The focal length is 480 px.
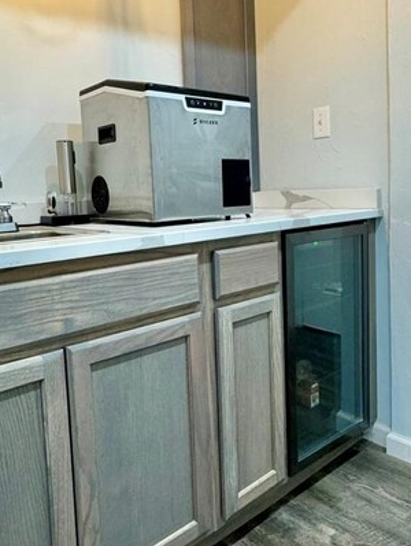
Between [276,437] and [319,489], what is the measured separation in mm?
338

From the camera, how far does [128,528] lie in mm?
1122

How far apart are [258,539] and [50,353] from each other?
2.89ft

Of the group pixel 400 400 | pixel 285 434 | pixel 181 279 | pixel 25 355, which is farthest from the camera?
pixel 400 400

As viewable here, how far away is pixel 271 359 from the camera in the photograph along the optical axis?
1384mm

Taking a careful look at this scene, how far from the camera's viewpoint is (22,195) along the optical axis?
5.05 ft

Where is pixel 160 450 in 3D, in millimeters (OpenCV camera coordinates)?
(-99, 403, 1160)

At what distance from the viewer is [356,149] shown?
1717 mm

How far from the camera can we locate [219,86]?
1952mm

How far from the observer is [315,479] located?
5.47 ft

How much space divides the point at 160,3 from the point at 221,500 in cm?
171

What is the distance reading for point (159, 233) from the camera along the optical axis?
3.49ft

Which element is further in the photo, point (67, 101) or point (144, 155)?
point (67, 101)

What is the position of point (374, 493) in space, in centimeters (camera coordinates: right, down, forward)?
(54, 69, 158)

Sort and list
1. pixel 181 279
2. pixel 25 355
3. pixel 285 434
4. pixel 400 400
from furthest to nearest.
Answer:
pixel 400 400 → pixel 285 434 → pixel 181 279 → pixel 25 355

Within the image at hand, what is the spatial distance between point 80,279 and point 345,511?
1110 mm

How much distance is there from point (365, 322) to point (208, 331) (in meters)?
0.75

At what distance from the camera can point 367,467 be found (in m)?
1.72

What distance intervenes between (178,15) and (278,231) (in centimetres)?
108

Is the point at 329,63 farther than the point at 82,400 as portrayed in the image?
Yes

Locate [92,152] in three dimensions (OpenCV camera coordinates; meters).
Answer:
(-0.33, -0.36, 1.41)

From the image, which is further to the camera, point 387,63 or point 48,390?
point 387,63

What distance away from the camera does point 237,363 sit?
1299mm
